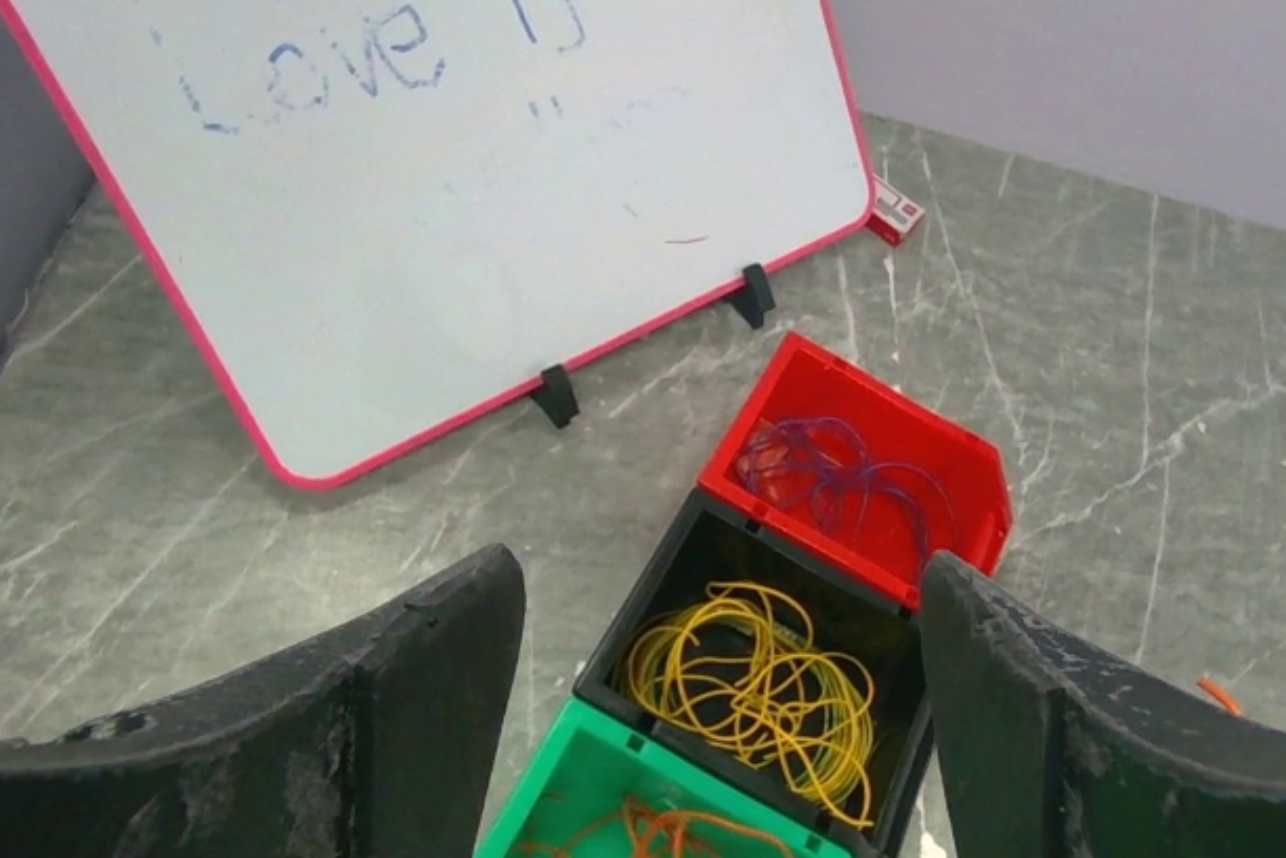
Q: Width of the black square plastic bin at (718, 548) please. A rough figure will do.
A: It measures about 12 centimeters.
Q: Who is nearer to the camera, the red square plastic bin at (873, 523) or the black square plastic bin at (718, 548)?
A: The black square plastic bin, I think.
